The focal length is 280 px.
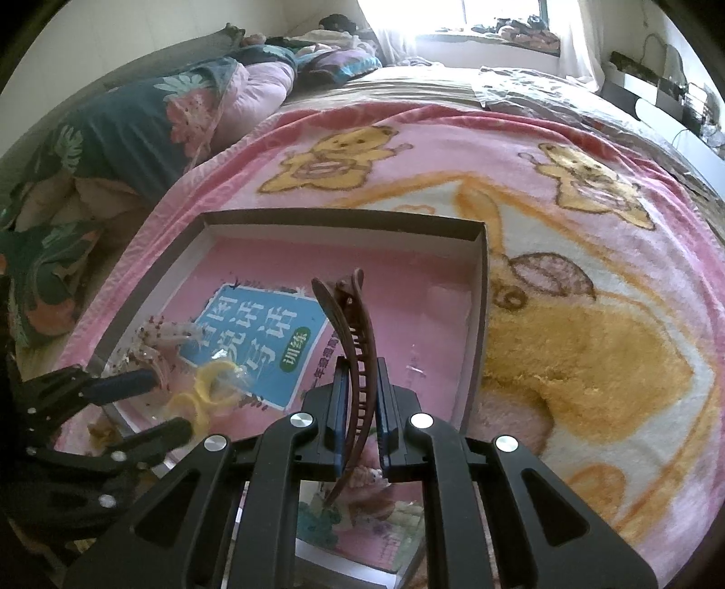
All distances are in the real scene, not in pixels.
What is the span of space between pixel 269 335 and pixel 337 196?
179 mm

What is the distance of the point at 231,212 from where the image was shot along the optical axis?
0.265m

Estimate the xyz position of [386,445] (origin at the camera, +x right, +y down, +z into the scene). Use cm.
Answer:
(0.8, 4.3, 7.2)

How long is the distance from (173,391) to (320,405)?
16.3cm

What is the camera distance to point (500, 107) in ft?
1.341

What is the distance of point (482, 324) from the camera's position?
13.3 cm

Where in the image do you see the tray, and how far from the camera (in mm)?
[480, 317], 140 mm

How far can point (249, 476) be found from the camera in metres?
0.065

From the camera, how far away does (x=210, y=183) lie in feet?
1.344

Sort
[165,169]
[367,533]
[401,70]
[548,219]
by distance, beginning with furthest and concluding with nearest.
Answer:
[401,70], [165,169], [548,219], [367,533]

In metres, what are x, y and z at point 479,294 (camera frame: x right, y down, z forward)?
(0.072, -0.002, 0.156)

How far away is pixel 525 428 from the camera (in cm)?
12.6

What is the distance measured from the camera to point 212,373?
0.543ft

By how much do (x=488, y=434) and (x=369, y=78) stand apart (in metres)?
1.253

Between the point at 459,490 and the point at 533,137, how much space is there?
49.4cm

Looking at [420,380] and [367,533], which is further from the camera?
[420,380]

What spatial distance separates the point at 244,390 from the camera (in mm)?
168

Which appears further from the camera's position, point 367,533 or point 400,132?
point 400,132
